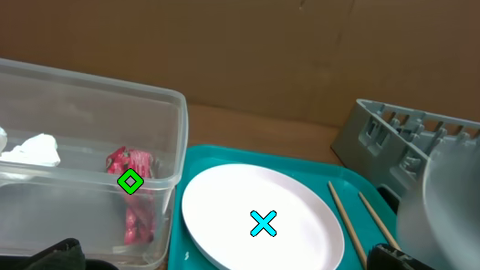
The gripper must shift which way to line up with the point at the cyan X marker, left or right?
right
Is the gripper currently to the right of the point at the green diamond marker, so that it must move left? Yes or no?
yes
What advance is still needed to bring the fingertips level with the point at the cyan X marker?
approx. 0.204 m
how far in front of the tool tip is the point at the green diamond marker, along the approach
approx. 0.106 m
